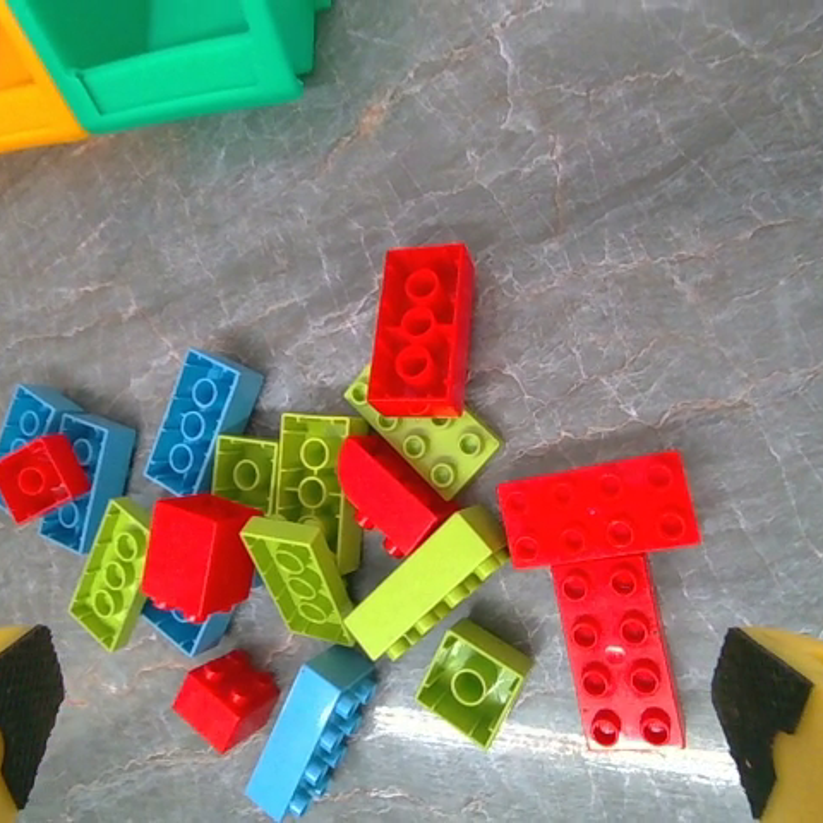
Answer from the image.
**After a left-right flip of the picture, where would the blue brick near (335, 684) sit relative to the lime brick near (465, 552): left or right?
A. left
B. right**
B

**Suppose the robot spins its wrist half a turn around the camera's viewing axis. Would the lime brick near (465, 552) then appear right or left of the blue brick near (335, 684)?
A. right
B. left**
B

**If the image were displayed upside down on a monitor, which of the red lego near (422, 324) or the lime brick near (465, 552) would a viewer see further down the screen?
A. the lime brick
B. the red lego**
B

